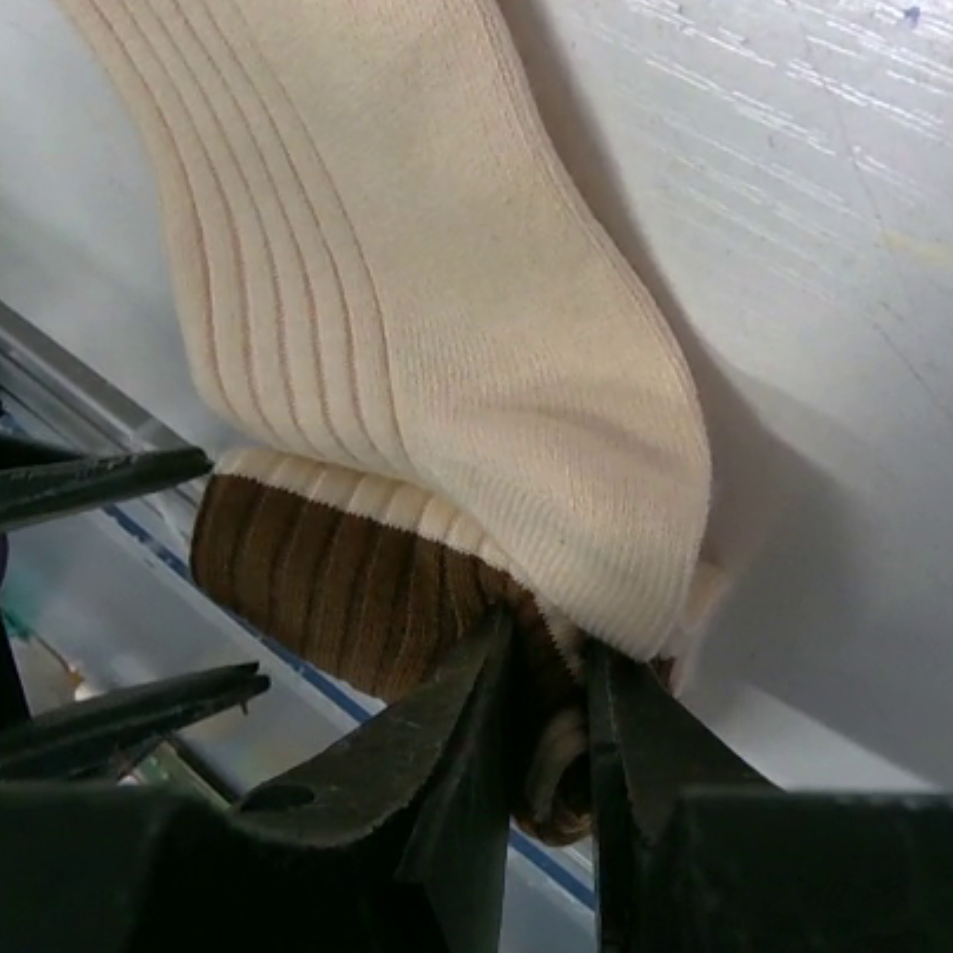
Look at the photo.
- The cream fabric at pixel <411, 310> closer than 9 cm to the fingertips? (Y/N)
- Y
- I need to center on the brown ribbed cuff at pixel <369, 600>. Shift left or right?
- Left, judging by the image.
